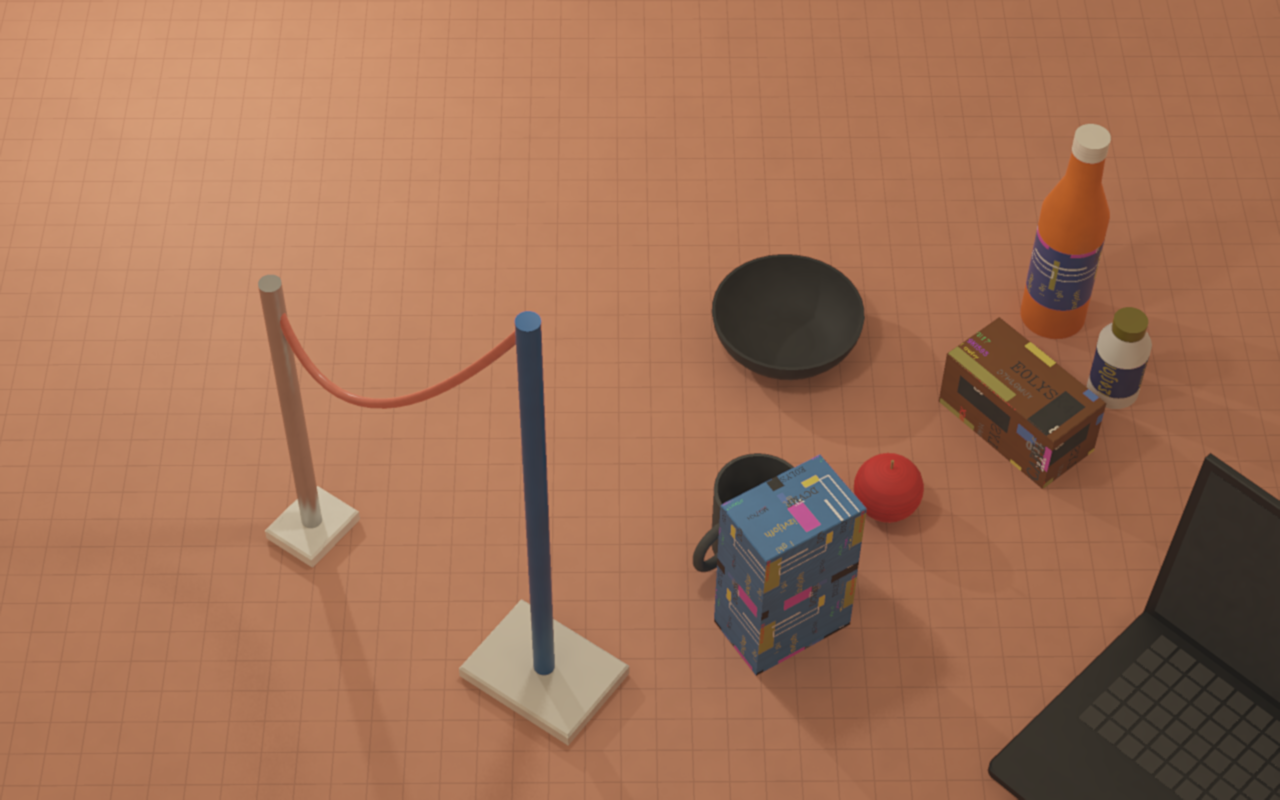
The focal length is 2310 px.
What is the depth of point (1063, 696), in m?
1.867
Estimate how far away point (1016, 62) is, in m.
2.346
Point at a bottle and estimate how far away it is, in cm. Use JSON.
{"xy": [1069, 241], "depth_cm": 201.6}
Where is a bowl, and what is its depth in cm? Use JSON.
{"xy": [787, 316], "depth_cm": 212.7}
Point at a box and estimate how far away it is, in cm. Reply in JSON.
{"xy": [788, 563], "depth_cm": 178.3}
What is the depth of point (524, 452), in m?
1.643
